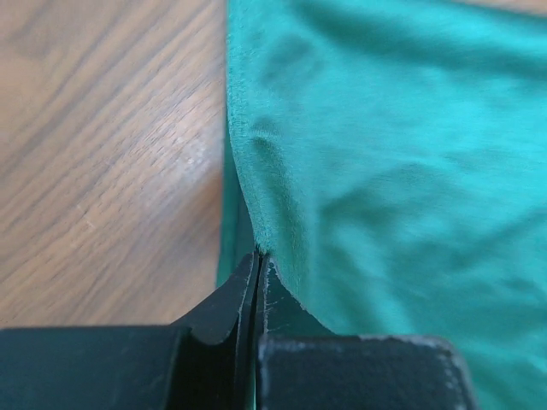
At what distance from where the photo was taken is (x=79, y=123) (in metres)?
0.155

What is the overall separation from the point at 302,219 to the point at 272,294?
0.082m

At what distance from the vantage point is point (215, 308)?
0.282 ft

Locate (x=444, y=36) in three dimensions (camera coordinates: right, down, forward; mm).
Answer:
(75, -78, 150)

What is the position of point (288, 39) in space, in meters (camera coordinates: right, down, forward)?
(0.004, -0.077, 0.153)

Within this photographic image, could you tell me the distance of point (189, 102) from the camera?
0.155 m

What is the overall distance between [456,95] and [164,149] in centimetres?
14.6

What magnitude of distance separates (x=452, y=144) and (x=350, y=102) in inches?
2.25

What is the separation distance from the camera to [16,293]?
0.583 feet

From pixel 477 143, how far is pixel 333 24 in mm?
93

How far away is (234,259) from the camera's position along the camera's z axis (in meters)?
0.177

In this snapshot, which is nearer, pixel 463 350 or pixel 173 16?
pixel 173 16

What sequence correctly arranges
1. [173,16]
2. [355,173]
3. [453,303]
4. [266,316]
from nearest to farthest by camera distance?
[266,316]
[173,16]
[355,173]
[453,303]

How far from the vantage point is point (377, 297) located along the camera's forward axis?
7.46 inches

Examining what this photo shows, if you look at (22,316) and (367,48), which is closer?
(367,48)

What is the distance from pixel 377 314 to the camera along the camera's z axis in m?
0.191

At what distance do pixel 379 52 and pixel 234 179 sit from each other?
9.2cm

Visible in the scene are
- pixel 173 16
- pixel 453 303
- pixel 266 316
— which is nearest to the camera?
pixel 266 316

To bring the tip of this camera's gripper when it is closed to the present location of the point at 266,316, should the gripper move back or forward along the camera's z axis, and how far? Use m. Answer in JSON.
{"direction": "back", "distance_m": 0.068}

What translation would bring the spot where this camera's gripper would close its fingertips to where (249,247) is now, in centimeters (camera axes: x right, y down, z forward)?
(-0.8, -0.4, 2.7)

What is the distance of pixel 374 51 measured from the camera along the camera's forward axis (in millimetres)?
156

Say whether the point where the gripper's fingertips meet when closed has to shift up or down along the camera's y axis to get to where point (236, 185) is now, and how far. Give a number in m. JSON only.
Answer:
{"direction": "up", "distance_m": 0.035}

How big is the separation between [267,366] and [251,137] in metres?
0.138

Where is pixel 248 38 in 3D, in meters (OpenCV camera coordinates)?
(-0.014, -0.077, 0.149)

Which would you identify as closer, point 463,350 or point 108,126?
point 108,126

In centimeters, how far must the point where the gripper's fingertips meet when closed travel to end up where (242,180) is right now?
4.3

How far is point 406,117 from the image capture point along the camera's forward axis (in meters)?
0.166
